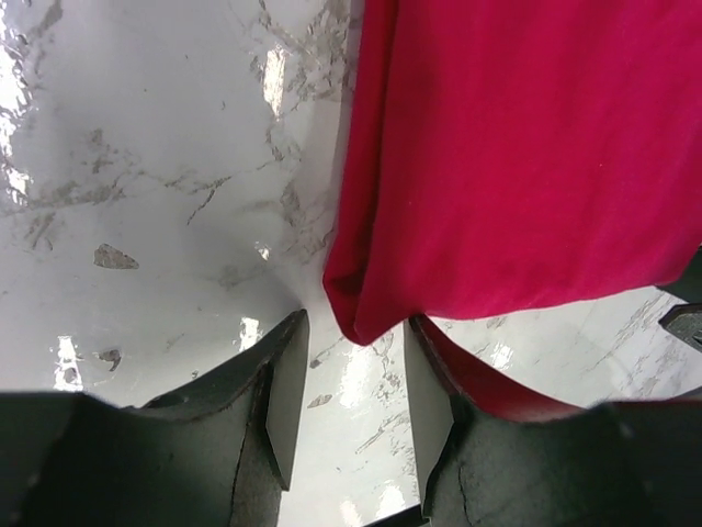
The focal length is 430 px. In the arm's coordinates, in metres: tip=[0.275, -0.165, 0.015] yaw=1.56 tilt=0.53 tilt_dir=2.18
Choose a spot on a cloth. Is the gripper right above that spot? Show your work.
Cloth: at (522, 170)
Spot straight below the gripper: (352, 318)
Error right in the picture: about 0.063 m
Error up in the picture: about 0.044 m
Picture right, in the arm's axes = (cos(yaw), sin(yaw)) = (cos(1.56), sin(1.56)) = (0.011, 1.000)
Picture up, in the arm's axes = (-sin(yaw), cos(yaw)) = (-1.000, 0.011)
Move = error right * picture right + error up * picture up = 0.063 * (0.011, 1.000) + 0.044 * (-1.000, 0.011) = (-0.043, 0.063) m
New position = tip + move = (0.275, -0.165) + (-0.043, 0.063) = (0.232, -0.102) m
Distance to move = sqrt((-0.043)^2 + 0.063^2) = 0.076 m
Lined up (within 0.02 m)? 0.076 >= 0.02, so no
